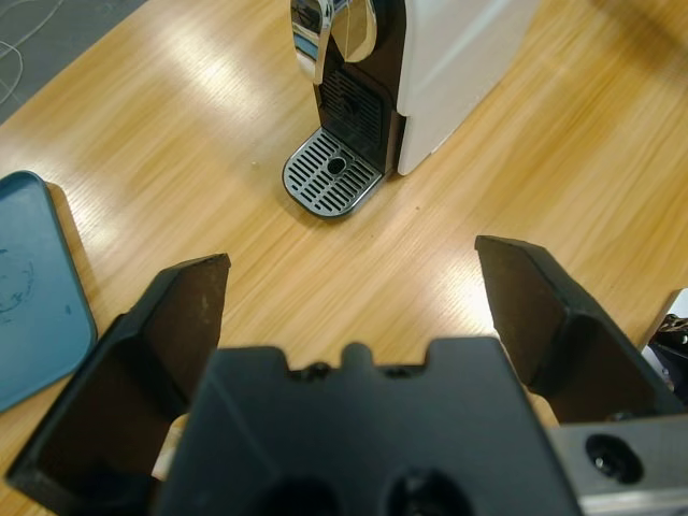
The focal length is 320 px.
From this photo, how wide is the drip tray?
About 0.084 m

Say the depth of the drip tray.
About 0.313 m

